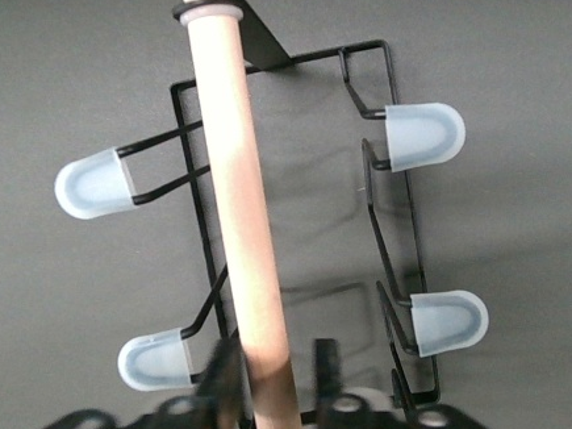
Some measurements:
Q: Which one is more in the foreground, point <134, 104> or the handle near <236, 166>?
A: handle near <236, 166>
Q: Is it point <484, 94> or point <431, 341> that's farther from the camera?
A: point <484, 94>
Q: How far do you reckon the handle near <236, 166> is from point <155, 302>, in mm?
A: 223
Q: depth of point <155, 302>
(in mm)
A: 339
